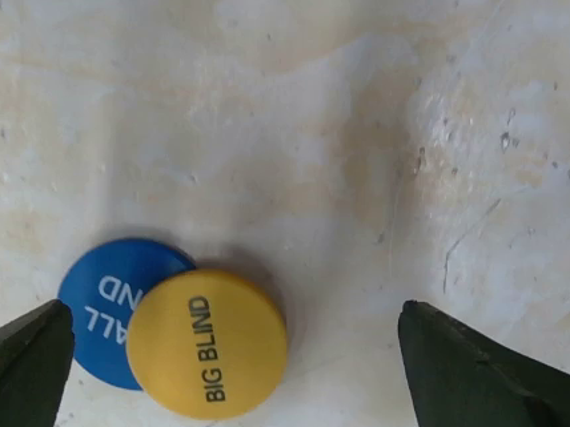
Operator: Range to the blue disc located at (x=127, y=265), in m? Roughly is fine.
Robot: 0.17 metres
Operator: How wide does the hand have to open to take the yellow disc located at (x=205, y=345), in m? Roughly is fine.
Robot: 0.05 metres
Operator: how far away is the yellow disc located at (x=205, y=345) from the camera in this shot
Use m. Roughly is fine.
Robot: 0.17 metres
